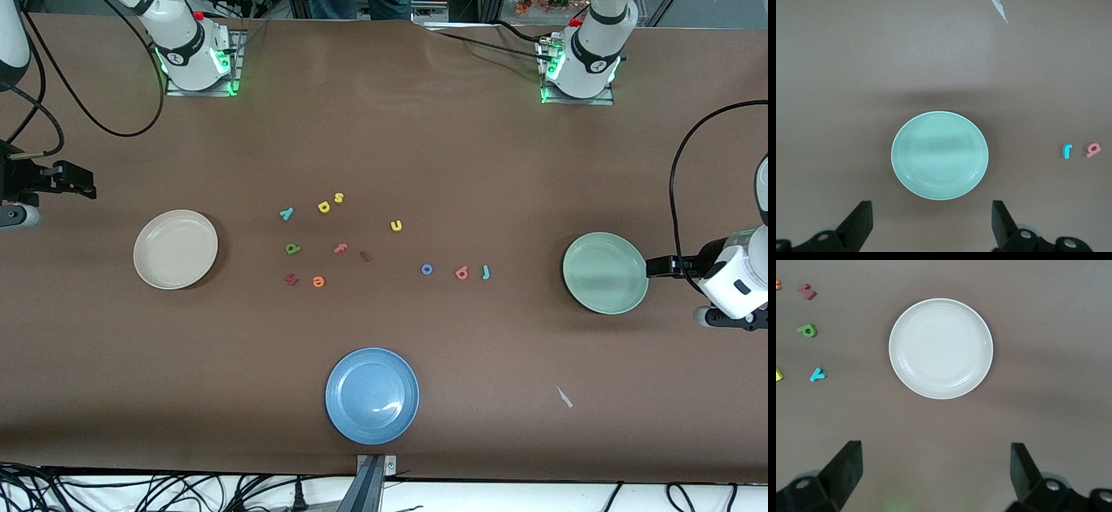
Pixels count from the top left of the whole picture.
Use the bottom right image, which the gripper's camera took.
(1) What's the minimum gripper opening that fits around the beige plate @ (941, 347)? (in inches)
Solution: 7.8
